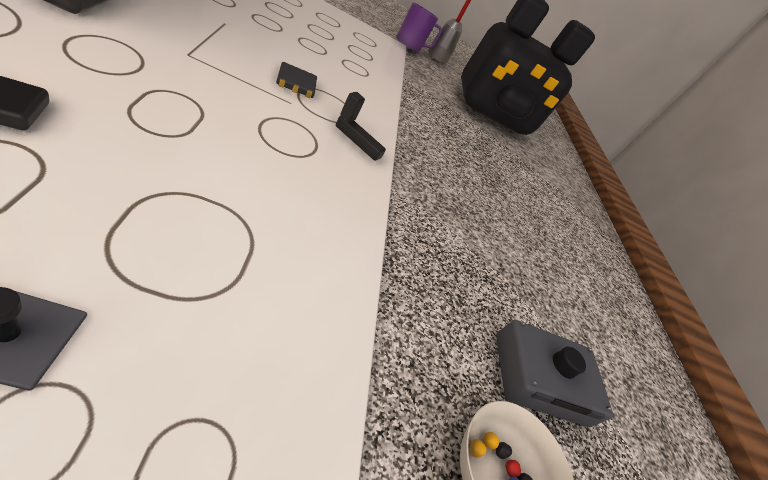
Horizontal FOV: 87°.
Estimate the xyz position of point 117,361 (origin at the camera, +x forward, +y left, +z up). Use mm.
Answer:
(434, 286, -130)

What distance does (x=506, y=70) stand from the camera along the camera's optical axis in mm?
1241

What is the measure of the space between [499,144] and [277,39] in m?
0.741

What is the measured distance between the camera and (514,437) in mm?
595

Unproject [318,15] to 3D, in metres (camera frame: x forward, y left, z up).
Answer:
(1.313, 0.212, 0.728)

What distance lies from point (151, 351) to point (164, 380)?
0.038 m

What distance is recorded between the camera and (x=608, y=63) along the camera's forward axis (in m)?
2.037

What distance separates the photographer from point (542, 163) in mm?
1387

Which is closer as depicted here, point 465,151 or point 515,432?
point 515,432

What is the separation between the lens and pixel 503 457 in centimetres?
56.2

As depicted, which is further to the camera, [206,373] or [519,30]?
[519,30]

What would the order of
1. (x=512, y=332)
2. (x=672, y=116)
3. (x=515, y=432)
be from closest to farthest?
(x=515, y=432) < (x=512, y=332) < (x=672, y=116)

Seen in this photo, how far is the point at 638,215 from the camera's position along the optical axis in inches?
53.58

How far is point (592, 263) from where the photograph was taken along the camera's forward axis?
3.553 ft

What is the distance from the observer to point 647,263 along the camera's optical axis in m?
1.145

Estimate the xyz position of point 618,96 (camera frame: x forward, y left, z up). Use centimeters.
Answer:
(214.6, -124.4, 76.1)

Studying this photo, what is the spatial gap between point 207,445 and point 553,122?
1772 millimetres

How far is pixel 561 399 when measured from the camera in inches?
24.82

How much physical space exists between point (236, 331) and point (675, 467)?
79.7 centimetres

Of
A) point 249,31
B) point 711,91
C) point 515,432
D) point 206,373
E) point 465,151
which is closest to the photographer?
point 206,373

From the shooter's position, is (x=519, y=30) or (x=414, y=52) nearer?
(x=519, y=30)

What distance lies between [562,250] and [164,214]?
91.6 centimetres

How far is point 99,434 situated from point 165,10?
918 millimetres
